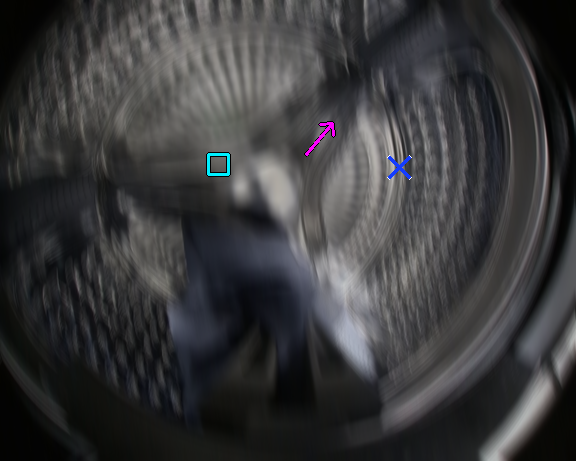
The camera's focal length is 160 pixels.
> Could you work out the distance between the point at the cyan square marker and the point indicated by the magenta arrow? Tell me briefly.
Roughly 0.161 m.
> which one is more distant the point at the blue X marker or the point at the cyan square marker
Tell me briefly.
the point at the blue X marker
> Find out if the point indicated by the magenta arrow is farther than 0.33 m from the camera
no
